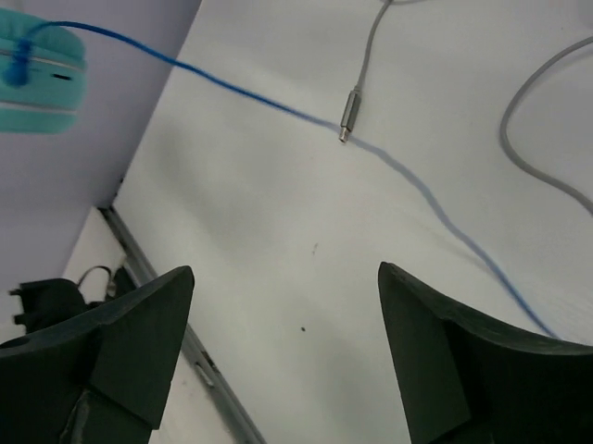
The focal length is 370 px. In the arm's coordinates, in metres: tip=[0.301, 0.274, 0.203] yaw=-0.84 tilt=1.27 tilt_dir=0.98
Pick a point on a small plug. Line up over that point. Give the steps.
Small plug: at (350, 111)
Going straight down, the gripper lands at: (435, 303)
Gap right in the picture ≈ -0.047 m
Gap up in the picture ≈ 0.178 m
Picture right, in the arm's axes = (cos(yaw), sin(yaw)) = (cos(-0.84), sin(-0.84)) = (0.667, -0.745)
Picture up, in the arm's axes = (-sin(yaw), cos(yaw)) = (0.745, 0.667)
Move = gap right × picture right + gap up × picture up = -0.047 × (0.667, -0.745) + 0.178 × (0.745, 0.667) = (0.101, 0.154) m
Goal = tip + move = (0.301, 0.274) + (0.101, 0.154) = (0.402, 0.428) m
Length of the move = √(0.101² + 0.154²) = 0.184 m
Lined up before the move (within 0.02 m)? 0.184 ≥ 0.02, so no
